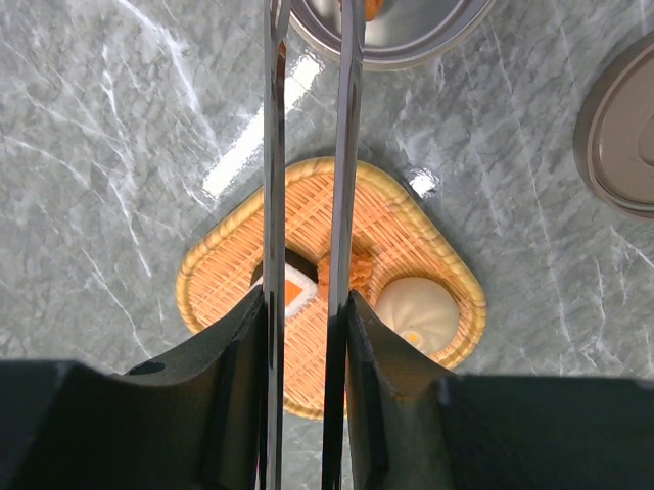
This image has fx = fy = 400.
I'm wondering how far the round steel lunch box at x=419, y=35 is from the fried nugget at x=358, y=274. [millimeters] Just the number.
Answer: 151
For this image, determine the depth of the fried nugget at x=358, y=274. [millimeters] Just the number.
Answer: 271
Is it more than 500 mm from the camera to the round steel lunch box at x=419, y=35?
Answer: No.
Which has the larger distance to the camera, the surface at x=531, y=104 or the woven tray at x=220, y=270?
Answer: woven tray at x=220, y=270
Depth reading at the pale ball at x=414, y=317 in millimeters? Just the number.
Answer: 266
